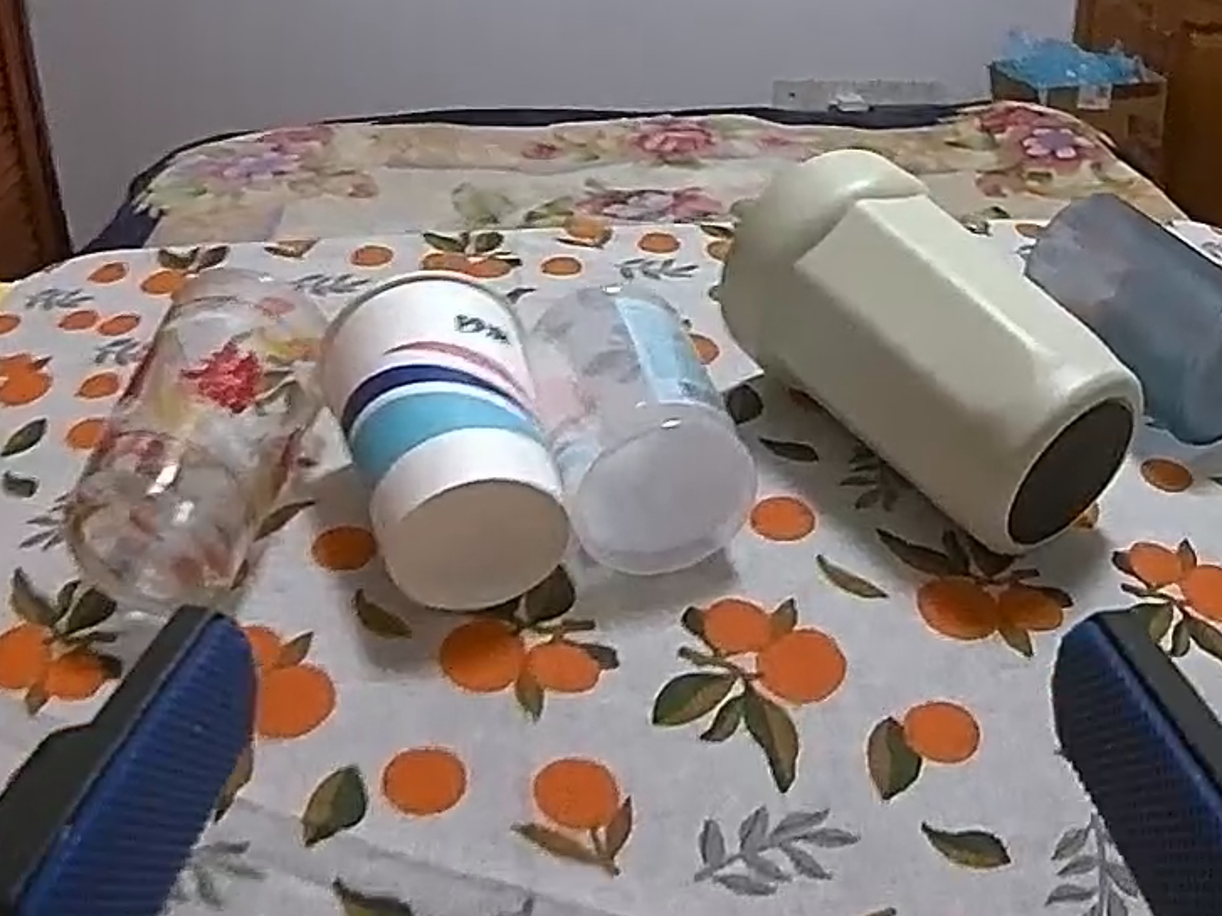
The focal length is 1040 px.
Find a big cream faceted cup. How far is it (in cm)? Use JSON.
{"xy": [928, 352], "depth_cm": 30.0}
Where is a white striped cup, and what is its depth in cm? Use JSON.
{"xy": [447, 447], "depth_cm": 26.7}
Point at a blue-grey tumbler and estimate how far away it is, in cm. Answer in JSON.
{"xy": [1162, 316], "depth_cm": 35.4}
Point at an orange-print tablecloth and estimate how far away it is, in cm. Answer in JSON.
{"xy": [669, 826], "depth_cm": 22.3}
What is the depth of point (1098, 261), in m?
0.384
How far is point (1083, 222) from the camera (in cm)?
39.8
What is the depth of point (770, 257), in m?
0.346
